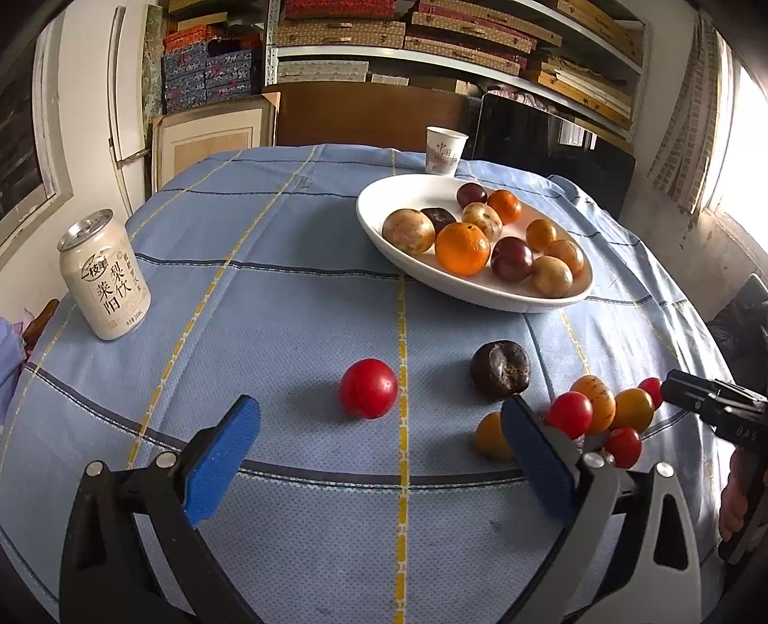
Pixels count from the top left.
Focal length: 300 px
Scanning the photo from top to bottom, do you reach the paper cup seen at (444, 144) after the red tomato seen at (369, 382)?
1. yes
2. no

2.

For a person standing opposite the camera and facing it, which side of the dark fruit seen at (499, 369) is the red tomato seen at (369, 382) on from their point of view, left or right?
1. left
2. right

2.

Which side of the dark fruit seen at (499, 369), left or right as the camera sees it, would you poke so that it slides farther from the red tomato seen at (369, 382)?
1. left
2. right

1.

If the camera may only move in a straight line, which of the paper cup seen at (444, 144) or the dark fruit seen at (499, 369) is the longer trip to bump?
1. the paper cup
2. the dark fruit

1.

